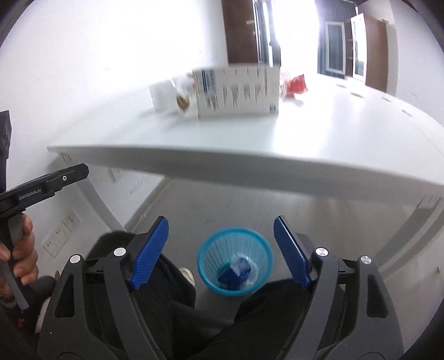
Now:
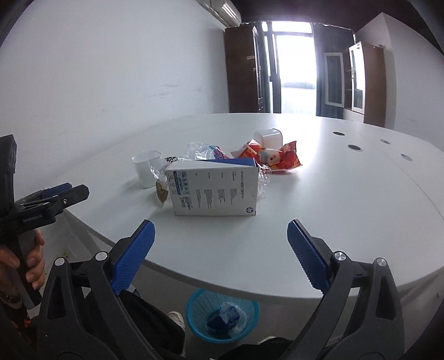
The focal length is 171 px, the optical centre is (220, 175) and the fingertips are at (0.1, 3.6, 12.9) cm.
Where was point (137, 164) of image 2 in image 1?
[154, 87]
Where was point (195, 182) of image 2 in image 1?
[222, 79]
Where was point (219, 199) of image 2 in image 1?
[244, 95]
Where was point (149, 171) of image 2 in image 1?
[170, 87]
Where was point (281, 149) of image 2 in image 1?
[291, 80]
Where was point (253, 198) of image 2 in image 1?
[275, 96]
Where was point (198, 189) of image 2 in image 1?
[225, 84]
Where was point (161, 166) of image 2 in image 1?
[182, 82]
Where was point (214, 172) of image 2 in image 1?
[240, 69]
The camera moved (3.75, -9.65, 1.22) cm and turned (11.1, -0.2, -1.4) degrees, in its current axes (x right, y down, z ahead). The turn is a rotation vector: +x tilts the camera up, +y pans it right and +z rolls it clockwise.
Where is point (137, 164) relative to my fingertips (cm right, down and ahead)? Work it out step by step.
Match in image 1: (154, 87)
Lens distortion: too large to triangulate
Depth: about 28.8 cm
Right of the camera: about -15.4 cm
Down from the camera: about -2.0 cm
From the fingertips = (right, down, depth) - fingertips = (-15.4, -2.0, 28.8) - (0.1, 3.6, 12.9) = (-15.5, -5.6, 15.9) cm
Would the fingertips close on that exact spot? no
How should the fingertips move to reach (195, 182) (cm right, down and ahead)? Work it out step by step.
Match in image 1: (222, 79)
Lens distortion: too large to triangulate
Depth: about 20.9 cm
Right of the camera = (x - centre x) * depth / focal length = (195 - 220) * 20.9 / 171 = -3.1 cm
Down from the camera = (y - centre y) * depth / focal length = (182 - 175) * 20.9 / 171 = 0.9 cm
From the fingertips = (right, down, depth) - fingertips = (-3.1, 0.9, 20.9) - (0.1, 3.6, 12.9) = (-3.2, -2.7, 8.0) cm
Would the fingertips close on that exact spot? no
